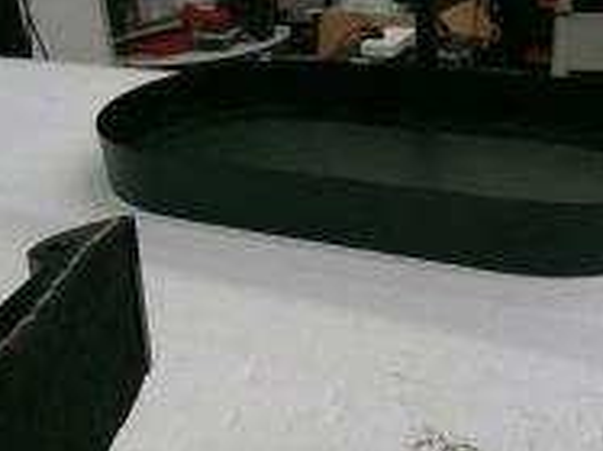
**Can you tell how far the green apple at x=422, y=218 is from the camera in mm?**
The camera can't see the green apple from here.

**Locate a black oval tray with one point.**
x=411, y=162

